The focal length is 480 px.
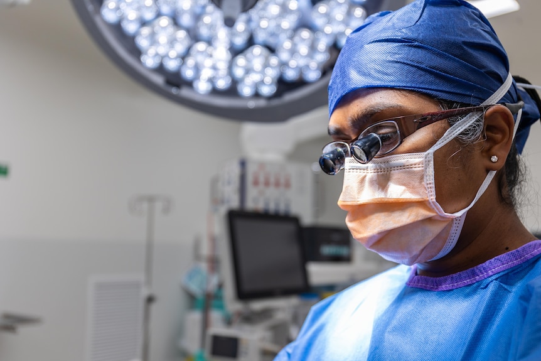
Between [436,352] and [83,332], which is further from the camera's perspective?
[83,332]

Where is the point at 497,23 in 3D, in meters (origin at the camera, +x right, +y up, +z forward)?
(0.44, 0.30, 0.93)

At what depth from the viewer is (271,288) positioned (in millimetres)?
2131

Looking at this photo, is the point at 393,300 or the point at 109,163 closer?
the point at 393,300

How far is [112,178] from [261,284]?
2.36 metres

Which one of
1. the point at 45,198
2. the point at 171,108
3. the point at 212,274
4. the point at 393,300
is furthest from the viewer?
the point at 171,108

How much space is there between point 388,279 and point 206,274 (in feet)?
11.1

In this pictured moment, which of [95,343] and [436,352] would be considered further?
[95,343]

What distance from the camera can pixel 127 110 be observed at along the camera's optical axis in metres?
4.18

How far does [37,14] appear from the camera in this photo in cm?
352

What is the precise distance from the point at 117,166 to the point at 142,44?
10.4 feet

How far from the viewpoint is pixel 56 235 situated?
12.0 ft

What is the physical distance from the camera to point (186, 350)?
166 inches

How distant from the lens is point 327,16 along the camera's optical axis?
103 centimetres

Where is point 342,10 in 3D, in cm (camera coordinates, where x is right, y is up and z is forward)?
(15, 36, 101)

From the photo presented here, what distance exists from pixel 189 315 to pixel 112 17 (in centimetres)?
351

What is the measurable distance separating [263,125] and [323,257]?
3.02ft

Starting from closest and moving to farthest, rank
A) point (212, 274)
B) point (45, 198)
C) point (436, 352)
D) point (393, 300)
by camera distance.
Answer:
point (436, 352) < point (393, 300) < point (212, 274) < point (45, 198)

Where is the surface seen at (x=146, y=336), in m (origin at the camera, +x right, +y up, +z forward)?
(-0.82, -1.03, 3.17)

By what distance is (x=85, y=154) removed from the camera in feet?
12.7

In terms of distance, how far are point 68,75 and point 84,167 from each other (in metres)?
0.75

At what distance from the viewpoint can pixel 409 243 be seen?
77 cm

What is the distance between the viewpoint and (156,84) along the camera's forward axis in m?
1.09
